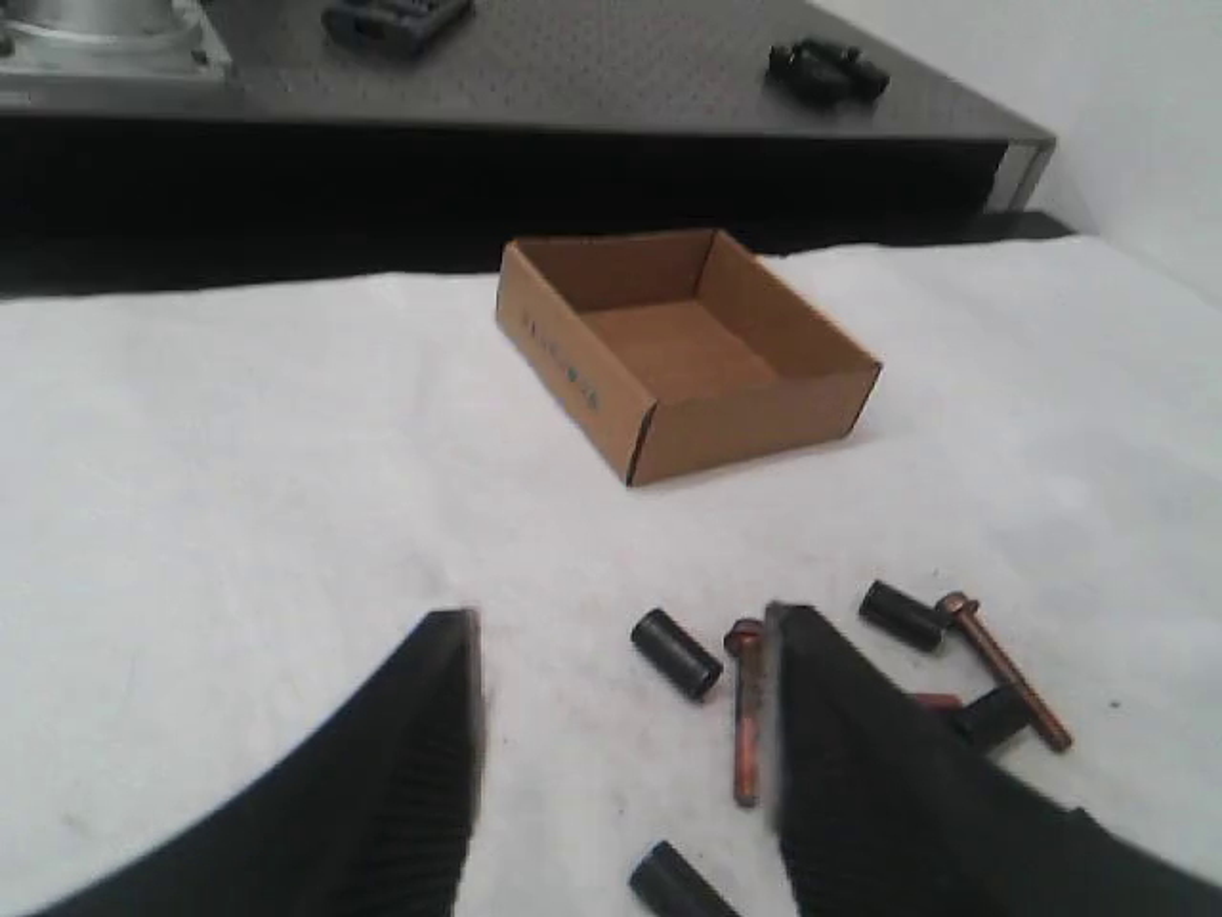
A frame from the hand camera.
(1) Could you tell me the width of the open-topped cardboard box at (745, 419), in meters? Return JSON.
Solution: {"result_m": 0.177}
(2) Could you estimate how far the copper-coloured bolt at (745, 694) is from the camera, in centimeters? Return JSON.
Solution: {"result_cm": 35.4}
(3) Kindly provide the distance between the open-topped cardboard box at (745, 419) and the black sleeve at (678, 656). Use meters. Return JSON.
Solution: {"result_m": 0.143}
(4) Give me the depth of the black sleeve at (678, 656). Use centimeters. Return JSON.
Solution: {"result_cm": 35.4}
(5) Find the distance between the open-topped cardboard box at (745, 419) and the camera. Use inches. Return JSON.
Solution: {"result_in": 18.1}
